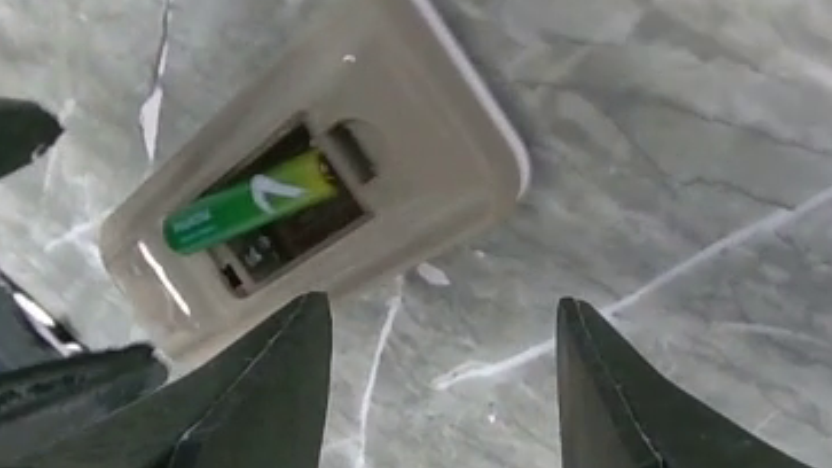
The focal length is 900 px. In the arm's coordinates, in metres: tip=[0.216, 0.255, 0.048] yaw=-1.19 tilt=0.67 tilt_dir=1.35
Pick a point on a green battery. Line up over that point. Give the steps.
Green battery: at (301, 182)
Going straight down, the gripper lands at: (547, 225)
Error right in the image ~ -0.042 m
Error up in the image ~ 0.007 m
Image right, in the arm's axes = (cos(yaw), sin(yaw)) = (cos(-1.19), sin(-1.19)) = (0.372, -0.928)
Image up, in the arm's axes = (-sin(yaw), cos(yaw)) = (0.928, 0.372)
Move = error right * image right + error up * image up = -0.042 * (0.372, -0.928) + 0.007 * (0.928, 0.372) = (-0.009, 0.042) m
New position = tip + move = (0.216, 0.255) + (-0.009, 0.042) = (0.207, 0.297) m
Length of the move = sqrt((-0.009)**2 + 0.042**2) = 0.043 m
Lined up before moving (within 0.02 m)? 0.043 >= 0.02, so no
